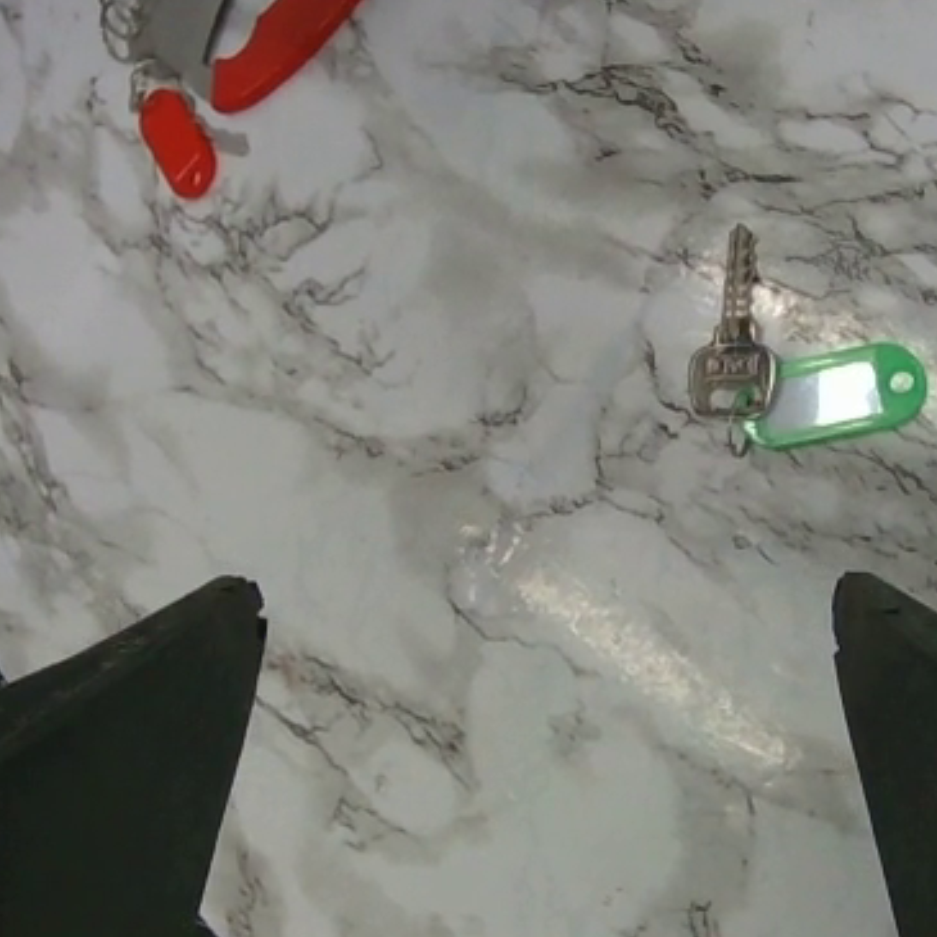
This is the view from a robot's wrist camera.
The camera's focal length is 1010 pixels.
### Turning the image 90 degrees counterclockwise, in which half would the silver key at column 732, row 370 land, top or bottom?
Top

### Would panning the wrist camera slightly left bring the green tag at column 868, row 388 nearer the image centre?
No

